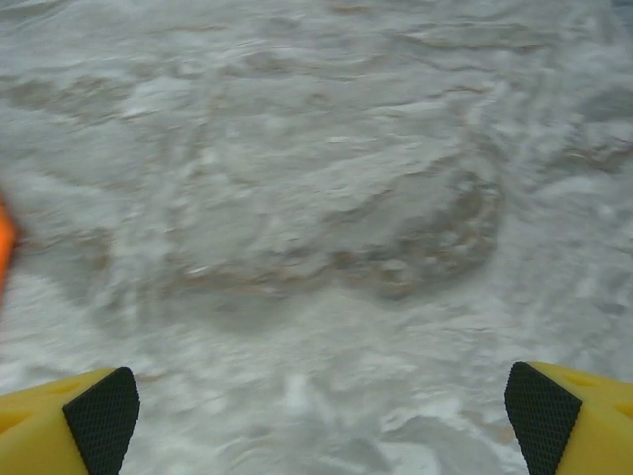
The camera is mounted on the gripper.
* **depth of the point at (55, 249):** 24.8 centimetres.
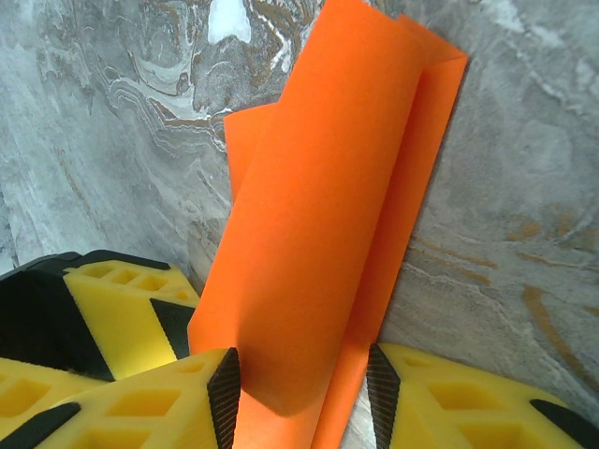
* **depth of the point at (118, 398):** 6.5 centimetres.
